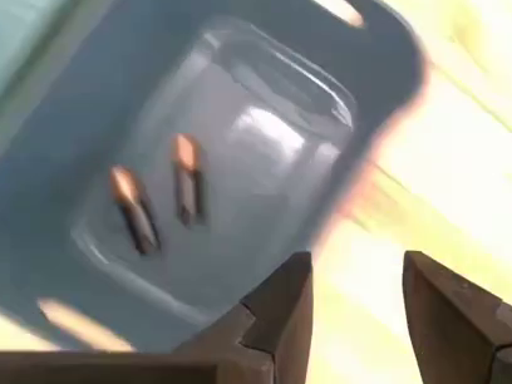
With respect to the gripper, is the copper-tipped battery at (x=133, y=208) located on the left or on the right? left
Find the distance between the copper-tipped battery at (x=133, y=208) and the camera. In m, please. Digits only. 0.239
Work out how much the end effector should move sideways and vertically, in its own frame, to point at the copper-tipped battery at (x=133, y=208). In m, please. 0.118 left, 0.032 down
